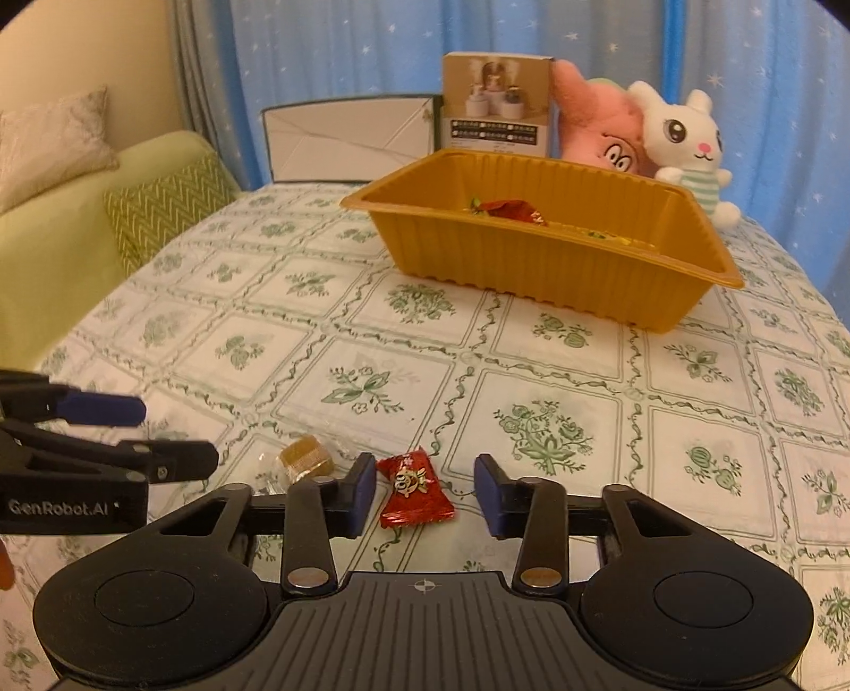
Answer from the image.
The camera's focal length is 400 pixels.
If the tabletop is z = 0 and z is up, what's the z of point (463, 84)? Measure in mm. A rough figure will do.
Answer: 135 millimeters
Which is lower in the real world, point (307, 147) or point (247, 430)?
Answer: point (247, 430)
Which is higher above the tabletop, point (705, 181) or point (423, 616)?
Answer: point (423, 616)
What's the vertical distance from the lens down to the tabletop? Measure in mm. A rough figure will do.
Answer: 162 millimeters
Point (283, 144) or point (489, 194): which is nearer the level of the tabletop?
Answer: point (489, 194)
